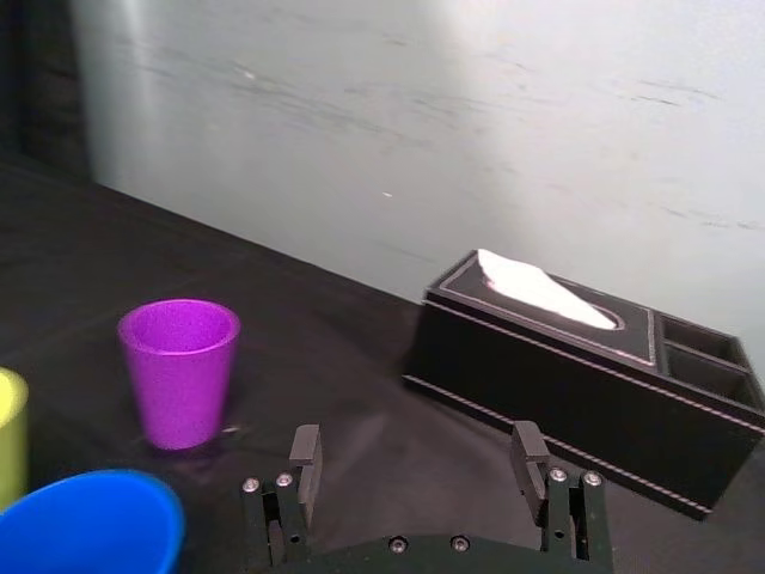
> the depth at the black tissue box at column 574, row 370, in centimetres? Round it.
The black tissue box at column 574, row 370 sits about 33 centimetres away.
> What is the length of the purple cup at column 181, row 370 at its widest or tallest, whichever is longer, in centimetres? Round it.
I'd put the purple cup at column 181, row 370 at 10 centimetres.
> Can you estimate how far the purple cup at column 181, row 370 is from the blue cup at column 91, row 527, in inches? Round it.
My estimate is 4 inches.
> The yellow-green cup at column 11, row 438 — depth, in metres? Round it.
It's 0.21 metres away.
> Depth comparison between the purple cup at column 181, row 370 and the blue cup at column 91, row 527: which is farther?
The purple cup sits farther back.
